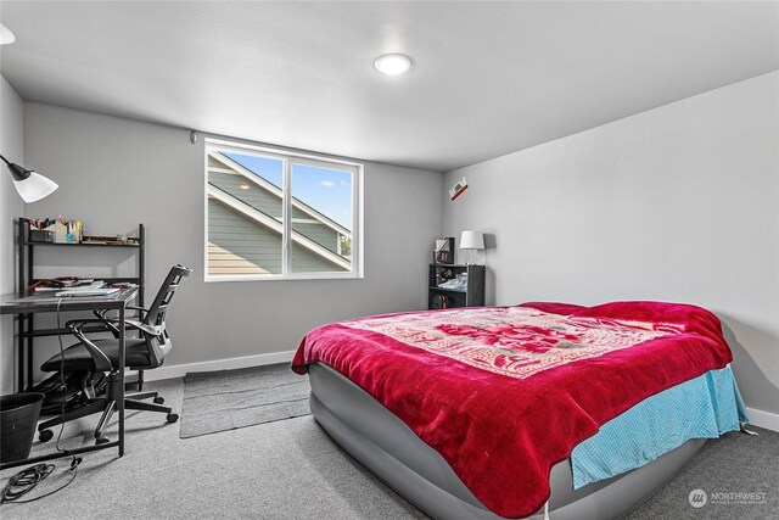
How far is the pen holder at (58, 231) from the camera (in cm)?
305.3
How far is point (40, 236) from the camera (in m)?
2.98
